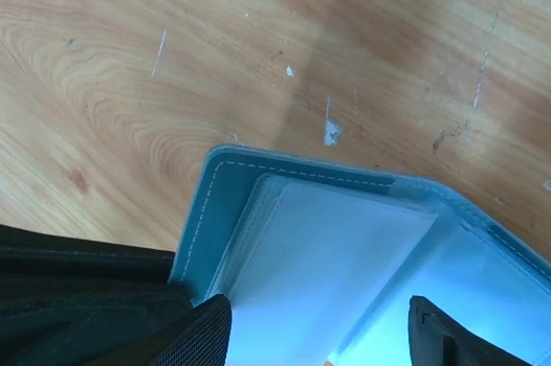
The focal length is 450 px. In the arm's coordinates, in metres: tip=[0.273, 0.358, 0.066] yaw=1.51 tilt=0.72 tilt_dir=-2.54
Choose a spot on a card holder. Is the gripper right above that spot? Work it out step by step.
Card holder: pixel (321, 239)
Where the gripper would land: (332, 297)
Gap right in the picture ≈ 0.003 m
Gap up in the picture ≈ 0.024 m
Picture right, in the arm's axes = (cos(yaw), sin(yaw)) = (cos(1.51), sin(1.51)) = (0.061, 0.998)
Picture up, in the arm's axes = (-sin(yaw), cos(yaw)) = (-0.998, 0.061)
Move = gap right · picture right + gap up · picture up = 0.003 · (0.061, 0.998) + 0.024 · (-0.998, 0.061) = (-0.024, 0.004) m
Target = tip + move = (0.273, 0.358) + (-0.024, 0.004) = (0.249, 0.362) m
Length of the move = √((-0.024)² + 0.004²) = 0.024 m
Lined up (within 0.02 m)? 0.024 ≥ 0.02, so no
